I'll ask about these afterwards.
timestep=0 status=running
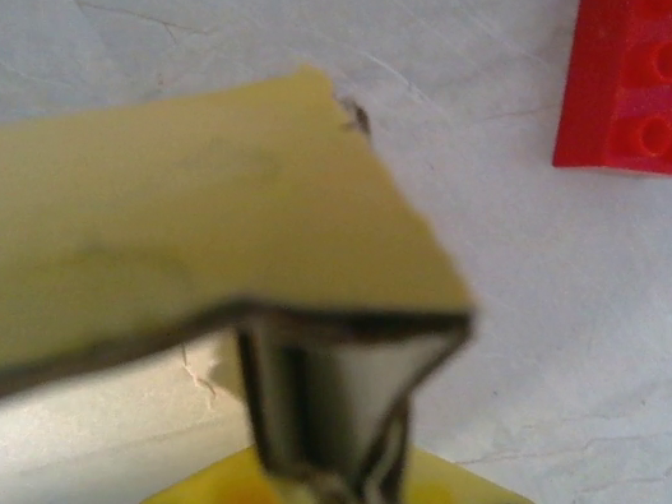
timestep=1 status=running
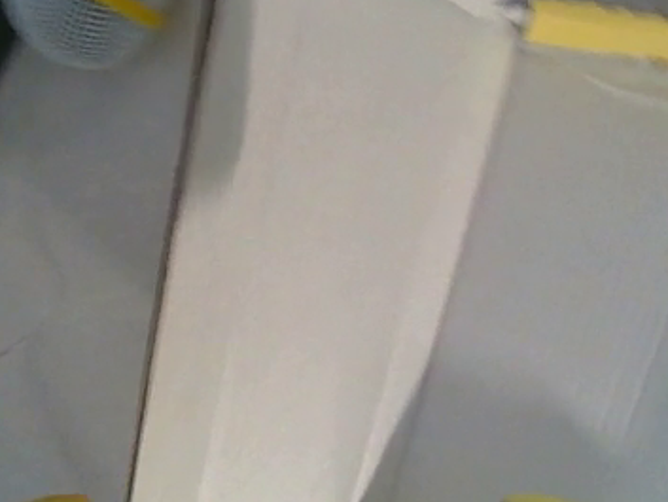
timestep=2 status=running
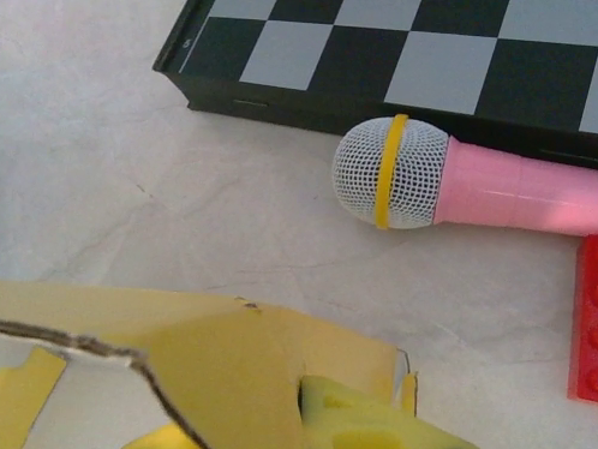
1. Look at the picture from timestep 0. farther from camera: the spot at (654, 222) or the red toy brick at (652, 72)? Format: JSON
{"estimate": "spot at (654, 222)"}
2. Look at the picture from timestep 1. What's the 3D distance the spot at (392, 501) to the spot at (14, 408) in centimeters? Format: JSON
{"estimate_cm": 16.7}
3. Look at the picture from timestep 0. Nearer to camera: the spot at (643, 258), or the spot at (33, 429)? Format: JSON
{"estimate": "spot at (33, 429)"}
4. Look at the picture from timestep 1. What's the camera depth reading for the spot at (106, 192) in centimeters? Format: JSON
{"estimate_cm": 28.5}
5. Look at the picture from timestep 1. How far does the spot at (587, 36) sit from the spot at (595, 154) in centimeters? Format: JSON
{"estimate_cm": 4.7}
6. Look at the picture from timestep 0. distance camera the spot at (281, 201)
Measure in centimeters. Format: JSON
{"estimate_cm": 10.9}
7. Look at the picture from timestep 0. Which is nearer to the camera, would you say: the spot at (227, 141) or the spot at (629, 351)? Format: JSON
{"estimate": "spot at (227, 141)"}
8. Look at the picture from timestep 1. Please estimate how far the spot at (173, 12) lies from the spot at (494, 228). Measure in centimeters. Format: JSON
{"estimate_cm": 13.8}
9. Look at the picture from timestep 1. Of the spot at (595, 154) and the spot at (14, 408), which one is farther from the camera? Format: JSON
{"estimate": "spot at (14, 408)"}
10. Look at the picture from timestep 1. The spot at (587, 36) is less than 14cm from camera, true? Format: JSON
{"estimate": false}
